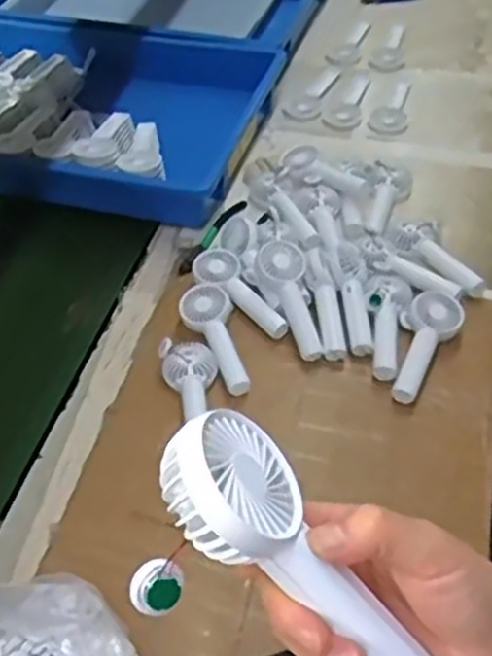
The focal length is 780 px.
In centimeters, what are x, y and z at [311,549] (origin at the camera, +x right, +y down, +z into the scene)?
(2.5, 8.5, 30.1)

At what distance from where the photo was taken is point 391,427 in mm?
797

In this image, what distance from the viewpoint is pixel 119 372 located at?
0.857 meters

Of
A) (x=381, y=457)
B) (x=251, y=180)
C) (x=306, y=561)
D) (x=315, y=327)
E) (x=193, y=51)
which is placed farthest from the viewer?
(x=193, y=51)

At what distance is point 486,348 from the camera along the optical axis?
2.849ft

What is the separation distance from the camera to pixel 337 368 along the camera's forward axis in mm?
857

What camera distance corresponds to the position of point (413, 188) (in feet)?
3.435

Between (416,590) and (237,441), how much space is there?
91 mm

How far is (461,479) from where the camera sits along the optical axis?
774 mm

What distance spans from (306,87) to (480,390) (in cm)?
61.3

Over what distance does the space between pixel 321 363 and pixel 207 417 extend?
569mm

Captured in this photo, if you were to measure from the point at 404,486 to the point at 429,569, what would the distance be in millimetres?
487

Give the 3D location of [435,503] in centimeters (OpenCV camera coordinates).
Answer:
(18.4, 17.2, 77.5)

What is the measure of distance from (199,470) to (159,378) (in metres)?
0.576

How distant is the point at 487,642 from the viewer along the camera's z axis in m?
0.316

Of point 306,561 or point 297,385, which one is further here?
point 297,385

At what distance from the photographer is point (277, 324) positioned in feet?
2.880

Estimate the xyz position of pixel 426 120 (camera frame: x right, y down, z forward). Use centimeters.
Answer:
(25.9, -30.0, 115.0)

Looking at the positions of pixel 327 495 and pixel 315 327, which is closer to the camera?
pixel 327 495

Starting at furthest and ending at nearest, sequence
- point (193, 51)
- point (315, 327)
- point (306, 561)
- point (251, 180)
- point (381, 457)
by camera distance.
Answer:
point (193, 51) → point (251, 180) → point (315, 327) → point (381, 457) → point (306, 561)

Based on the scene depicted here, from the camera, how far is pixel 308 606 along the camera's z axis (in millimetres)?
305

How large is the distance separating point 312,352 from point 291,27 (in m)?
0.751

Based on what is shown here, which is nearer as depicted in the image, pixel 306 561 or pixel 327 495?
pixel 306 561
